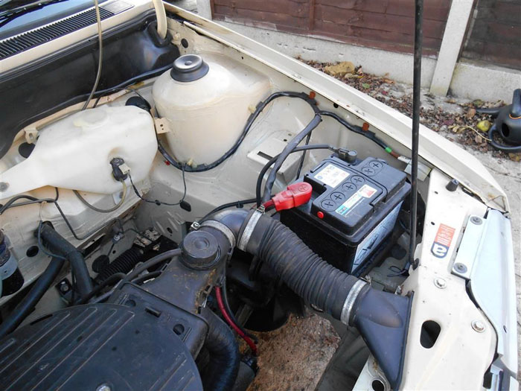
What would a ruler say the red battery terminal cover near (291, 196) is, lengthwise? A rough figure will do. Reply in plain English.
86 mm or so.
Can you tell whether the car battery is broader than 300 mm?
No.
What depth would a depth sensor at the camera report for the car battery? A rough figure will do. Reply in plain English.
Around 878 mm.
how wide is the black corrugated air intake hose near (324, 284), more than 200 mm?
No.
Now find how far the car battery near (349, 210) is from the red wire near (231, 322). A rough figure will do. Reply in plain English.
About 291 mm.
